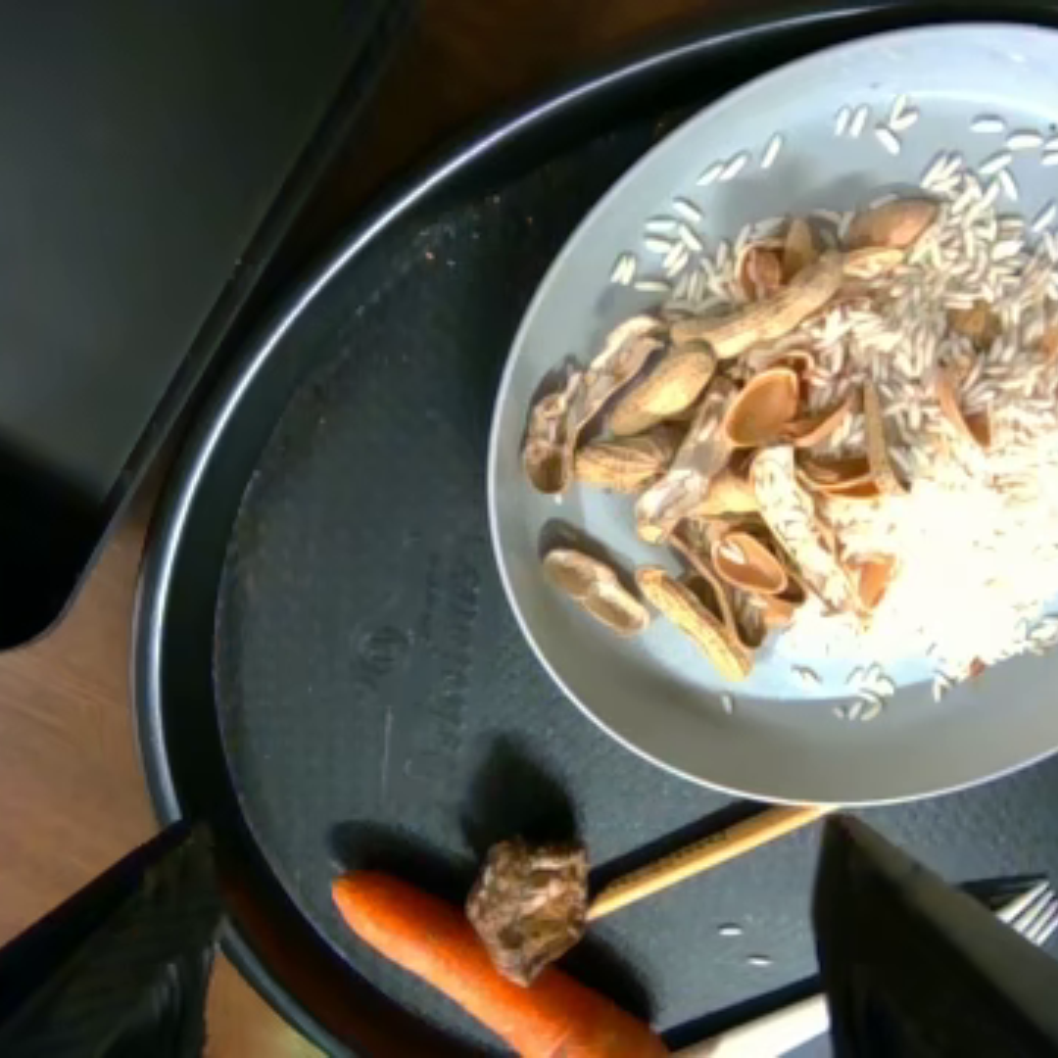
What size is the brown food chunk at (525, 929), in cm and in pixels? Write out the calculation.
Actual size ≈ 4.3 cm
Edges: (523, 982), (530, 841)
Size in pixels = sqrt((530 - 523)^2 + (982 - 841)^2) = 141 px
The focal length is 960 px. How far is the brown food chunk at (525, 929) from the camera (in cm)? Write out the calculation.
Depth = focal length * actual size / size in pixels = 960 * 4.3 / 141 = 29.3 cm
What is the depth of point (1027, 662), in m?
0.258
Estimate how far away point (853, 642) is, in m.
0.253
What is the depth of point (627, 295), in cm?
21.3
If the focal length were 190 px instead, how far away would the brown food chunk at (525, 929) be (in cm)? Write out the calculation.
Depth = focal length * actual size / size in pixels = 190 * 4.3 / 141 = 5.8 cm
